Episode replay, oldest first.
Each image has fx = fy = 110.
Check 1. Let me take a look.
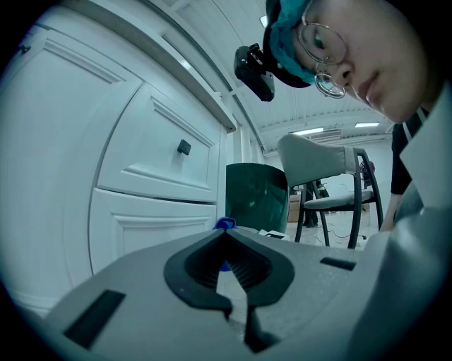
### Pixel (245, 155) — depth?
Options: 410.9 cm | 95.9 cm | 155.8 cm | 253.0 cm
253.0 cm

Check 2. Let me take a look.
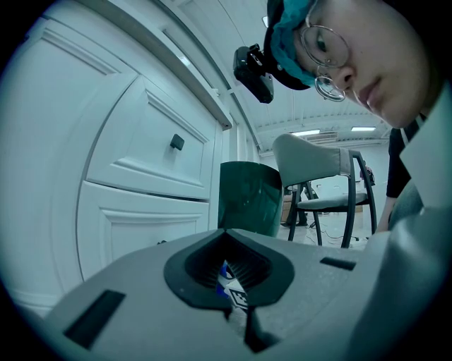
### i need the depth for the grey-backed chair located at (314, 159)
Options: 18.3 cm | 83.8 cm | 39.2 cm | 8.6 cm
39.2 cm

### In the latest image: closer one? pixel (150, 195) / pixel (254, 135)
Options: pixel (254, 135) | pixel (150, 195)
pixel (150, 195)

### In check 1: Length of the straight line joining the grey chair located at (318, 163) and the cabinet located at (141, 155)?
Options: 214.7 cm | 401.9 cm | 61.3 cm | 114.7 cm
61.3 cm

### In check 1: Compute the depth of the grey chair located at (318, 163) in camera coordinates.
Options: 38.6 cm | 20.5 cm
38.6 cm

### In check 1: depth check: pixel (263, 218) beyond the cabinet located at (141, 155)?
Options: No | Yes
Yes

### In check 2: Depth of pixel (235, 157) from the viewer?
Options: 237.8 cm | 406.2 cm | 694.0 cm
237.8 cm

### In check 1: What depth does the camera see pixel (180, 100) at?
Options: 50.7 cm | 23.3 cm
23.3 cm

